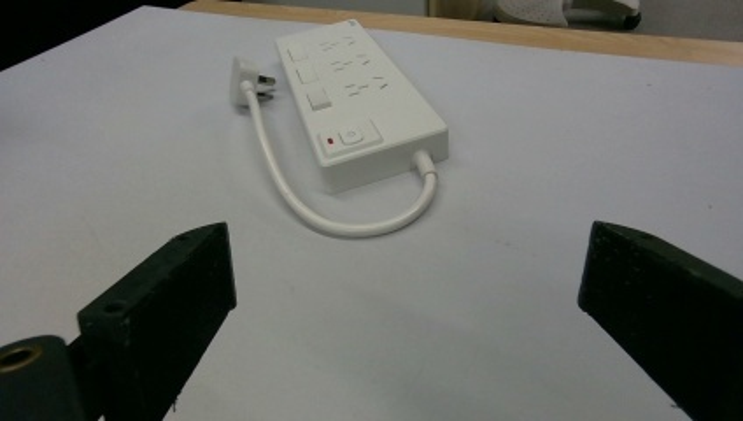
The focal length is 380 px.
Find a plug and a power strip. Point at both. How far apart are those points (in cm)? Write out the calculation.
Plug: at (246, 74), depth: about 31.4 cm
Power strip: at (372, 121), depth: about 25.7 cm
Offset in the image plane: about 11.7 cm
Depth offset = 31.4 - 25.7 = 5.7 cm
Total distance = sqrt(offset in the image plane^2 + depth offset^2) = sqrt(11.7^2 + 5.7^2) = 13.0 cm
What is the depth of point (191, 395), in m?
0.169
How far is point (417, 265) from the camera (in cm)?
20.3
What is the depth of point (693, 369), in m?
0.067
